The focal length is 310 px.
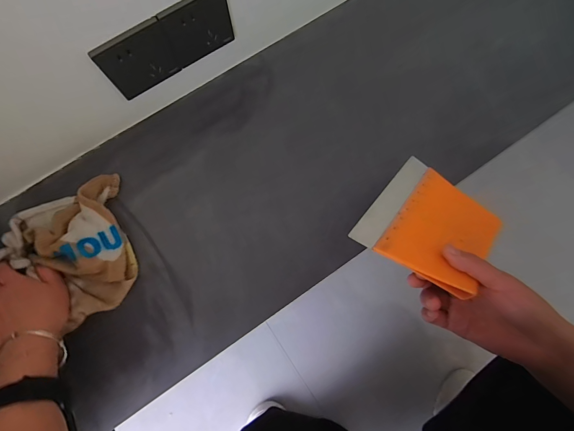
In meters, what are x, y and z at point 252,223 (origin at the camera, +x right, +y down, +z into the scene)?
(-0.050, 0.012, 0.450)

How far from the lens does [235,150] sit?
1.562ft

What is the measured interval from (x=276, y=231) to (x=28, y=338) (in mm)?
304

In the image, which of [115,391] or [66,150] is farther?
[66,150]

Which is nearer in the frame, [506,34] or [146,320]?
[146,320]

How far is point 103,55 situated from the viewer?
0.356 m

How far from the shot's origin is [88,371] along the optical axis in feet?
1.323

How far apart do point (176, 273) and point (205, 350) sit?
0.110 m

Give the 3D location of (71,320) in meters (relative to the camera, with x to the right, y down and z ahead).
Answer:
(-0.270, 0.131, 0.392)

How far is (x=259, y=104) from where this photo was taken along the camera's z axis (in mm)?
491

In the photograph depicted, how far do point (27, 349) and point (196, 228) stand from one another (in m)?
0.223

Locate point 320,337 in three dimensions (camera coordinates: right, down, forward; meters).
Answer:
(0.074, 0.269, 0.691)

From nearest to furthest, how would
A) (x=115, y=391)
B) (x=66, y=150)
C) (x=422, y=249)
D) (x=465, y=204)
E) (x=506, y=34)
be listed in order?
(x=422, y=249)
(x=465, y=204)
(x=115, y=391)
(x=66, y=150)
(x=506, y=34)

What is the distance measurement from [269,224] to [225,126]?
0.548 feet

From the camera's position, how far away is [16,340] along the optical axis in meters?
0.335

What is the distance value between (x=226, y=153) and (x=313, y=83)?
16.8 centimetres

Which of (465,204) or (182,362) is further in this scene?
(182,362)

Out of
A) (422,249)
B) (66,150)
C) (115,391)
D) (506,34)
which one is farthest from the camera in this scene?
(506,34)

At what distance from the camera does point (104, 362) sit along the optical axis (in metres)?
0.409

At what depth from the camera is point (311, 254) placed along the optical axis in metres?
0.436

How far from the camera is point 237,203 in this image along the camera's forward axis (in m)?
0.457

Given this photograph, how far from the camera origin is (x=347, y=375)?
67.1 centimetres

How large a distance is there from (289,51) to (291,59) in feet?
0.047
